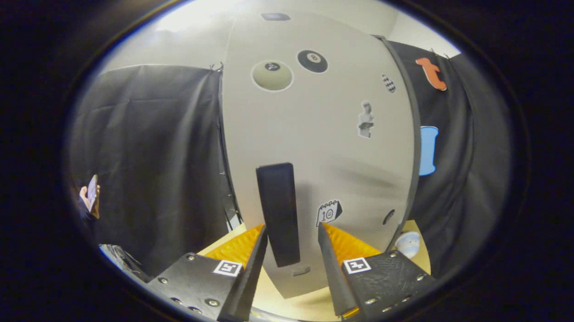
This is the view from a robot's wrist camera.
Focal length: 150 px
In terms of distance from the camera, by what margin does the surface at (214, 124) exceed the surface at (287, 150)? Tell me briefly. The depth of the surface at (214, 124) exceeds that of the surface at (287, 150) by 0.704 m.
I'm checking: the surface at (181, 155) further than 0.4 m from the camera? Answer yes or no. Yes.
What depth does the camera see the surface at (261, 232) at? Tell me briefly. Relative to the camera, the surface at (261, 232) sits at a depth of 0.120 m.
